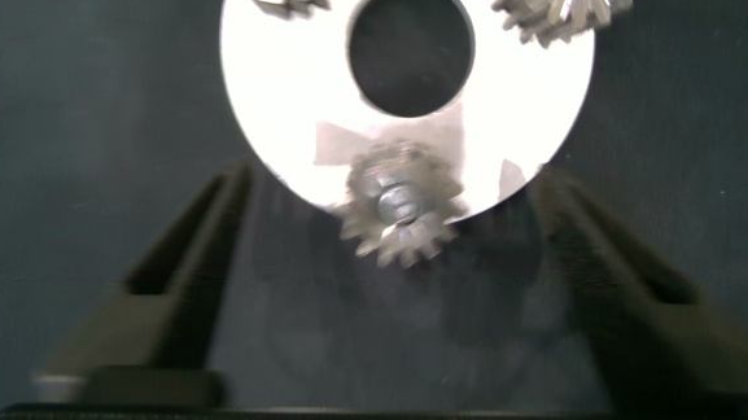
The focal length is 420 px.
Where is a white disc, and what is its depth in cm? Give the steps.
Position in the image: (313, 123)
Edges: (227, 86), (586, 86)
Apparent size = 586 − 227 = 359 px
Actual size ≈ 13.4 cm
Distance = focal length × actual size ÷ apparent size = 420 × 13.4 ÷ 359 = 15.7 cm
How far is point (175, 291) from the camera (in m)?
0.078
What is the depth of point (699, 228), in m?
0.173
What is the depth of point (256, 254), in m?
0.177
